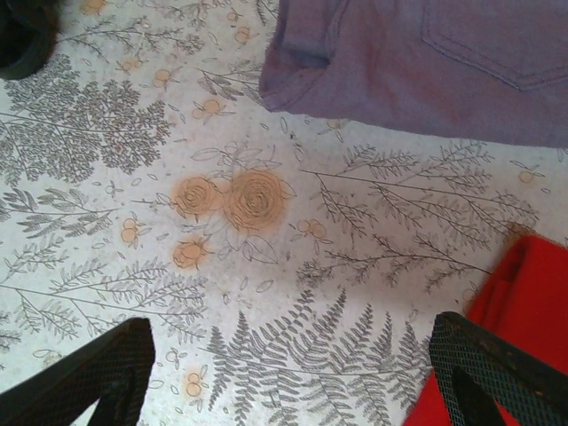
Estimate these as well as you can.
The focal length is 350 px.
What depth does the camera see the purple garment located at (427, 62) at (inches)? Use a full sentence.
Along the camera's viewing axis, the purple garment located at (427, 62) is 8.7 in out.

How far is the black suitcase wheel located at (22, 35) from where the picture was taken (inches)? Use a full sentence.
Measured from the camera, the black suitcase wheel located at (22, 35) is 9.5 in away.

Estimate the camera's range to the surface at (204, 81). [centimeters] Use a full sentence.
The z-distance from the camera to the surface at (204, 81) is 25.4 cm.

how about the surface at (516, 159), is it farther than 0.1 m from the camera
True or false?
True

